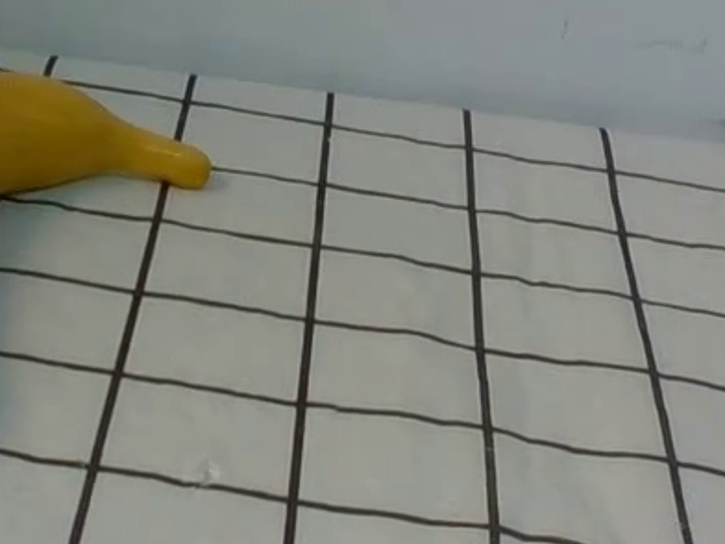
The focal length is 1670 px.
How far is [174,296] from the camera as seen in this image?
460 mm

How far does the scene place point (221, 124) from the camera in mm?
552

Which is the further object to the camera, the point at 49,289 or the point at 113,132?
the point at 113,132

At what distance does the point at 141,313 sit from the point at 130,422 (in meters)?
0.05

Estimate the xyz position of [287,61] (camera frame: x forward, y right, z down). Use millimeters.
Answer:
(585, -26, -73)

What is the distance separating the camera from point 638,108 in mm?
596

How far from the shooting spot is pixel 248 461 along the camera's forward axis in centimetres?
40.4

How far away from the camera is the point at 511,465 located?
421 mm

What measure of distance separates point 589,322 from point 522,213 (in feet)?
0.20

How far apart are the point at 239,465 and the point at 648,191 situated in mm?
211

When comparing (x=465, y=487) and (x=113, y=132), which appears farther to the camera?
(x=113, y=132)

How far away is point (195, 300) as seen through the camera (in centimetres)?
46.0

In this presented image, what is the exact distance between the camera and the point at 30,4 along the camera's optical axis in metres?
0.57

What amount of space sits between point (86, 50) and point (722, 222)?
221 millimetres

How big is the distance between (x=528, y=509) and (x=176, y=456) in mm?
86

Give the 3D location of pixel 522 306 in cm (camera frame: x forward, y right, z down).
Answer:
(48.6, 4.6, 1.0)

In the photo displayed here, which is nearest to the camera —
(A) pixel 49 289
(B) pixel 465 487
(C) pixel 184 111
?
(B) pixel 465 487

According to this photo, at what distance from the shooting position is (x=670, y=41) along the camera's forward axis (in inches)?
22.90

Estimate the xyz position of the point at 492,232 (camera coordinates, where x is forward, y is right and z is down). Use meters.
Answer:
(0.520, 0.040, -0.012)

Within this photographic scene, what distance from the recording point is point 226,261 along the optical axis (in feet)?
1.57

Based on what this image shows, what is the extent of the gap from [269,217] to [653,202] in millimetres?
131

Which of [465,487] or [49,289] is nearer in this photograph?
[465,487]

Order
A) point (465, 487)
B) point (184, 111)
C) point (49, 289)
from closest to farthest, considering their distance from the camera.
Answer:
point (465, 487) < point (49, 289) < point (184, 111)
